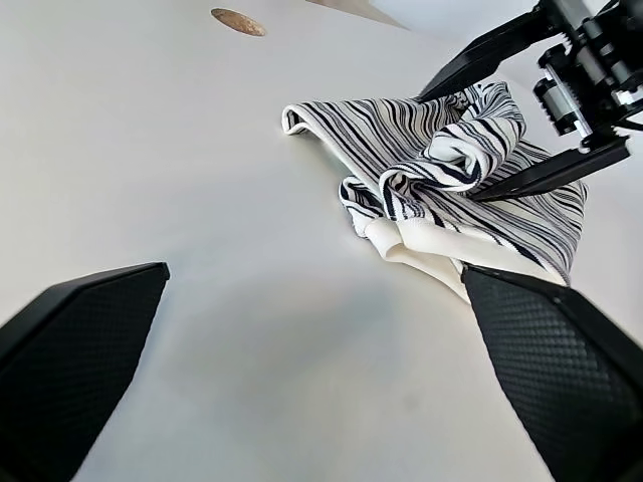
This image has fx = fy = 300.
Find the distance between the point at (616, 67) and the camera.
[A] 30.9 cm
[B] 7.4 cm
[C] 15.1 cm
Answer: C
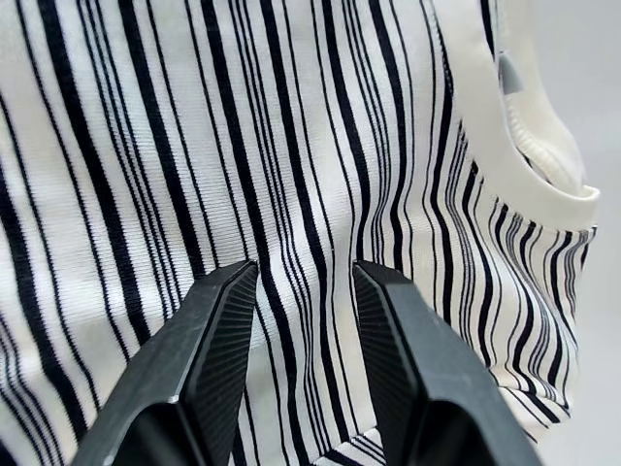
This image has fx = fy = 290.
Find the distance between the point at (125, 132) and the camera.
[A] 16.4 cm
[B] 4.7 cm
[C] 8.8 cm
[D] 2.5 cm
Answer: C
